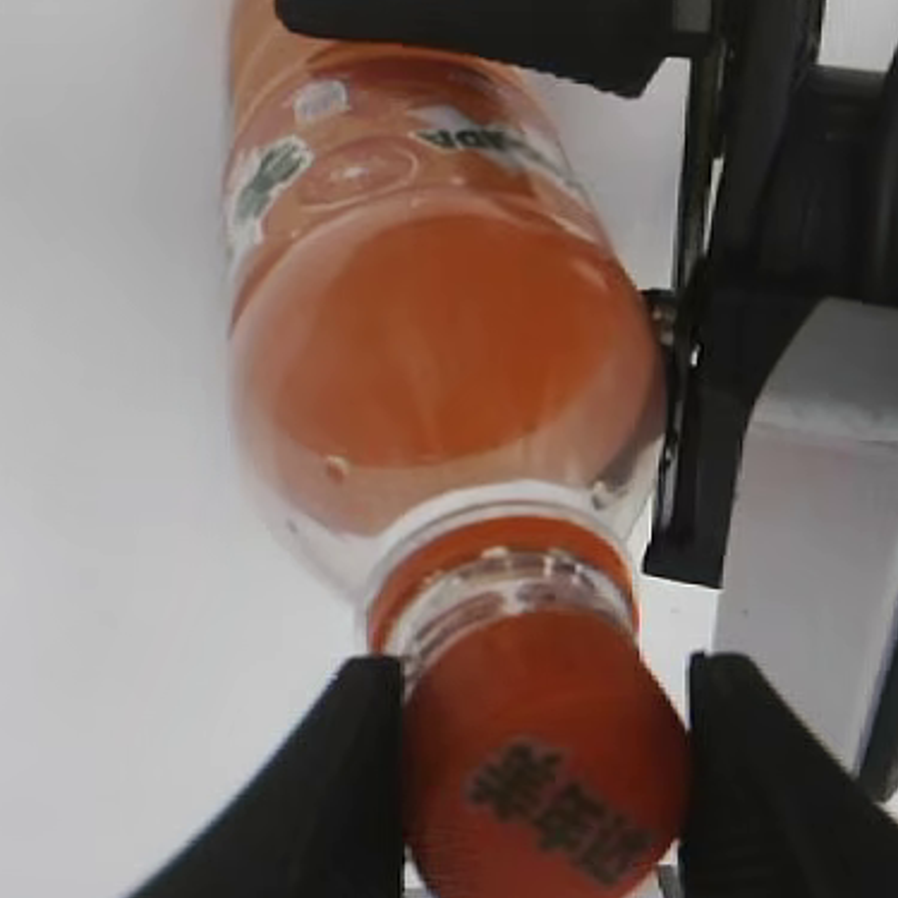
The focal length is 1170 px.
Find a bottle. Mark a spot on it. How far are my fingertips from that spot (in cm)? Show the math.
Where the fingertips would meet: pixel (549, 758), depth ≈ 12.1 cm
Bottle: pixel (425, 341), depth ≈ 14.1 cm
Forward = object depth − fingertip depth = 14.1 − 12.1 = 2.0 cm
Right of the fingertips ≈ -1.5 cm
Down from the fingertips ≈ -4.6 cm
Straight-line distance = √(forward² + right² + down²) = √(2.0² + (-1.5)² + (-4.6)²) = 5.2 cm
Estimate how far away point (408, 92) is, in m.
0.178
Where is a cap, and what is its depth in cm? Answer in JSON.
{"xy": [537, 798], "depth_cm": 10.8}
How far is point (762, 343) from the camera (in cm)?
17.6
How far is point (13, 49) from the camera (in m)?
0.291
